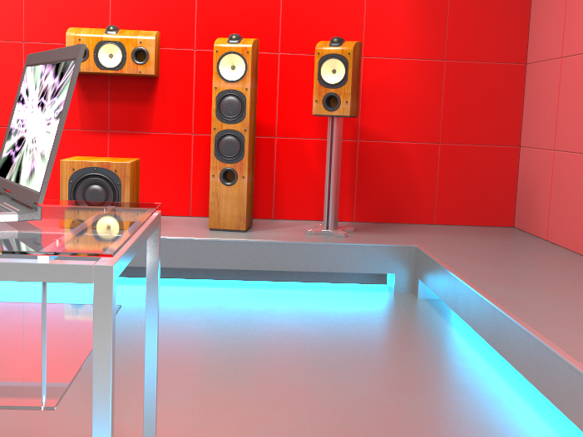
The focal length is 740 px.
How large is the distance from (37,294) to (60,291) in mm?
115

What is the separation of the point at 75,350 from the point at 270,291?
2.53 meters

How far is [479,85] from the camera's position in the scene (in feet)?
14.7

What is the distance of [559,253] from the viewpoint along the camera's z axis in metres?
3.71

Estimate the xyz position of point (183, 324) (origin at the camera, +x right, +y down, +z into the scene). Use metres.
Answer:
(-0.45, 0.44, 3.07)

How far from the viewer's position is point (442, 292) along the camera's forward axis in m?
3.25

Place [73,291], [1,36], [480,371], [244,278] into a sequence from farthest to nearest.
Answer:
[1,36], [244,278], [73,291], [480,371]

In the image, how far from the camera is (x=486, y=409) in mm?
2307

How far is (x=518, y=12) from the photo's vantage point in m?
4.42

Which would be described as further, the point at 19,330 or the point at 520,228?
the point at 520,228

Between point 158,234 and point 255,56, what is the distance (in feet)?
8.67

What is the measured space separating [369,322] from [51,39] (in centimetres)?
253

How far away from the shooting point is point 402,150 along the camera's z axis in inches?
177

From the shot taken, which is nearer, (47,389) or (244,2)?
(47,389)

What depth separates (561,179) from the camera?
3937mm

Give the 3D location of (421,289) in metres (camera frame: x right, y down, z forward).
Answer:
(0.65, 0.35, 3.70)

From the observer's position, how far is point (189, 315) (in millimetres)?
3213

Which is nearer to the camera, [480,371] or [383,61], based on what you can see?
[480,371]

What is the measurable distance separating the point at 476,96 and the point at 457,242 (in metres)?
1.05

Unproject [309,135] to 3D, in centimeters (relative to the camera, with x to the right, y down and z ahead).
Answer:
(11, -50, 444)

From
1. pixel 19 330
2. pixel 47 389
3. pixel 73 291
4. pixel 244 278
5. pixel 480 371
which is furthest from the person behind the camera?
pixel 244 278

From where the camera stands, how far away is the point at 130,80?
14.2 ft

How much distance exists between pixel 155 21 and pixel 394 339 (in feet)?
7.96
